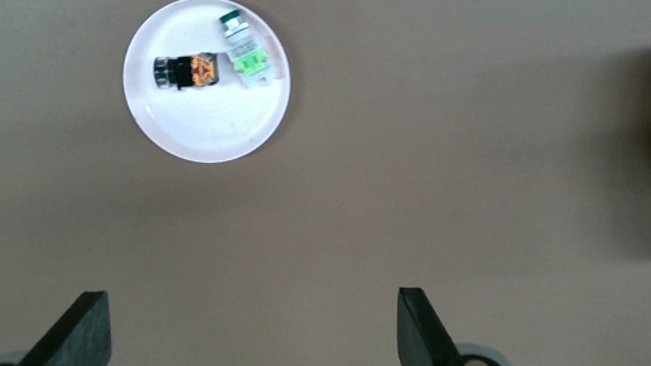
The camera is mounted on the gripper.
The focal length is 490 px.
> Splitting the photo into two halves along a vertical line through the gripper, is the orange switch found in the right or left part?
left
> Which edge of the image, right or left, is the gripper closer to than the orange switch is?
right
